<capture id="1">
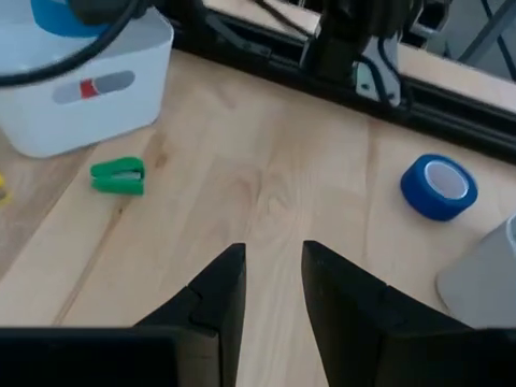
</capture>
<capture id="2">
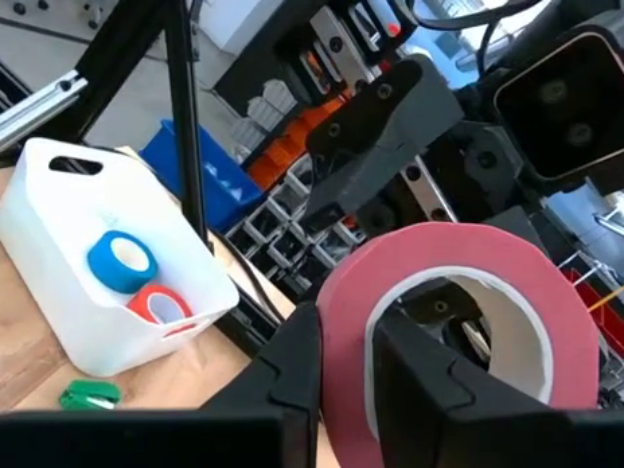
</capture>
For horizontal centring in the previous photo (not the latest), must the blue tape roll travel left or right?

Left.

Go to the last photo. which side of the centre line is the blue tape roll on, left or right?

Left.

